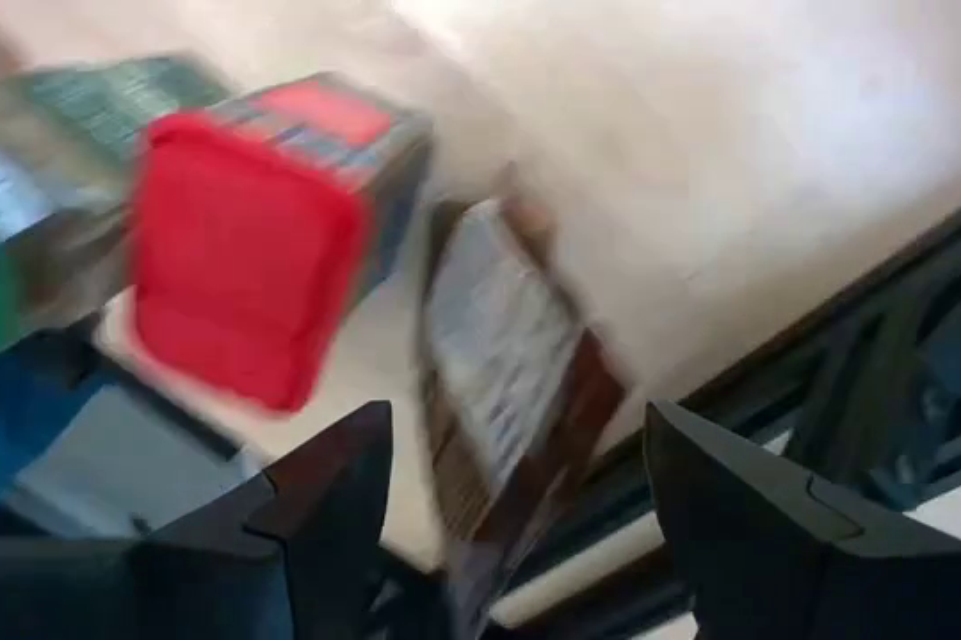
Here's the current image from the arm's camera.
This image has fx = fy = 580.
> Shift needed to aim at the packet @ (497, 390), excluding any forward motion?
Left 4 mm, then up 1 mm.
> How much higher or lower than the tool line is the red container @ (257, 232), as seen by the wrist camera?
Up 31 mm.
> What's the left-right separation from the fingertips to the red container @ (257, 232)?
Left 54 mm.
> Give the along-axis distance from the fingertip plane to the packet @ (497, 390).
About 10 mm.
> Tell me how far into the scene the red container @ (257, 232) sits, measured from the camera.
About 120 mm.
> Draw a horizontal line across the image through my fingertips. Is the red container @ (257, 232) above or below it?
Above.
